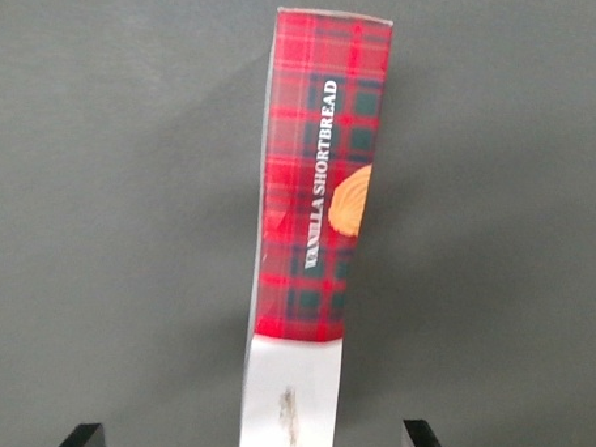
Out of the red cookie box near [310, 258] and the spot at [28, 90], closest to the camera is the red cookie box near [310, 258].
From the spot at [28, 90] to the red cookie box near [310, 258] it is 19 cm.
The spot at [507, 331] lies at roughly 31 cm from the camera.
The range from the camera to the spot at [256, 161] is 28 cm.
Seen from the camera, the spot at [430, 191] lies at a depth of 29 cm.
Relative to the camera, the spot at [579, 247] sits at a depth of 31 cm.
